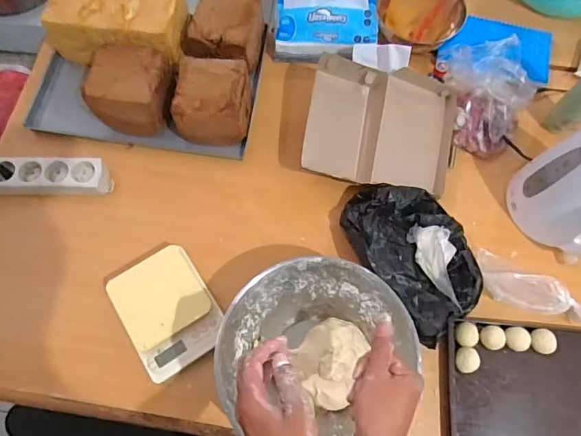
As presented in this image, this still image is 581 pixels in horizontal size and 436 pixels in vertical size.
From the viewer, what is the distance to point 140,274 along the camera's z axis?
2.205ft

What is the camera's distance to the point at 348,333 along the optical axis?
63.3cm

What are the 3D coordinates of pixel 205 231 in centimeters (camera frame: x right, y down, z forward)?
(-14.4, 2.3, 74.5)

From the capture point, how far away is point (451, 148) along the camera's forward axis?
2.480ft

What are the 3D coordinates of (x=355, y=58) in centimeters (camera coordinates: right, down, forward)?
(11.7, -28.4, 78.1)

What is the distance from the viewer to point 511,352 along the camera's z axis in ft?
2.15

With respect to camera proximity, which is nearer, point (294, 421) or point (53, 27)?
point (294, 421)

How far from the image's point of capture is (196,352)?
65.2 centimetres

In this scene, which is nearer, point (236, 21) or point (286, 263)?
point (286, 263)

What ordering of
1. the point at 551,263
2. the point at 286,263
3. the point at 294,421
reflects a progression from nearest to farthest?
the point at 294,421 → the point at 286,263 → the point at 551,263

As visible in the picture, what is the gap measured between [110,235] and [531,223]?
0.69 meters

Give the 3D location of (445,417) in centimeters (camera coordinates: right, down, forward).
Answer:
(22.4, 28.9, 63.3)

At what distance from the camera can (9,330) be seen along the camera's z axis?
26.26 inches

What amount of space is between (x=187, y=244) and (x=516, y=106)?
606 millimetres

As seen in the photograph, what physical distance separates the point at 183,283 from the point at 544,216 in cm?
56.9

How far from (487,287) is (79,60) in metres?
0.80

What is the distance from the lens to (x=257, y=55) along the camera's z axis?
0.82 m

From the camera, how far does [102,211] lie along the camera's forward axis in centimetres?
73.9

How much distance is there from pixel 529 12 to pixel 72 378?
1056 millimetres

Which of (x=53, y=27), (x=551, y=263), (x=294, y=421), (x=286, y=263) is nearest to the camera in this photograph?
(x=294, y=421)

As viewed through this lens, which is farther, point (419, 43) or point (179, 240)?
point (419, 43)

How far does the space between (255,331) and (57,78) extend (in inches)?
23.74

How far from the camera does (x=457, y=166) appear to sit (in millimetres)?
767
